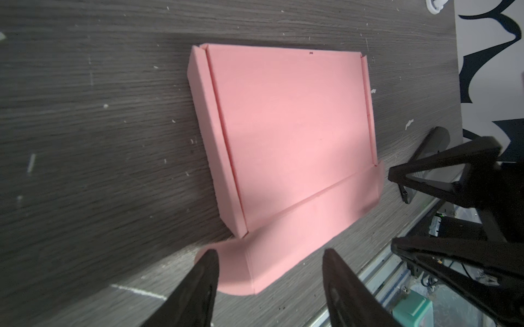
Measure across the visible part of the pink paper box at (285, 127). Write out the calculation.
True size ~ 14.0 cm
Endpoints: (282, 48), (292, 266)
Size in the image = sqrt((292 - 282)**2 + (266 - 48)**2) = 218 px
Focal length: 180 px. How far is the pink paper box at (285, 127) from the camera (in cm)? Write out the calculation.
Depth = focal length * true size / size in the image = 180 * 14.0 / 218 = 11.6 cm
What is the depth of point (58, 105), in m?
0.098
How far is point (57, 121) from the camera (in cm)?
9.8
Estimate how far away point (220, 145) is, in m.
0.103
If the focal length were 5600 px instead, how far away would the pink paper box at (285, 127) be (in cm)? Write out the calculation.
Depth = focal length * true size / size in the image = 5600 * 14.0 / 218 = 359.6 cm
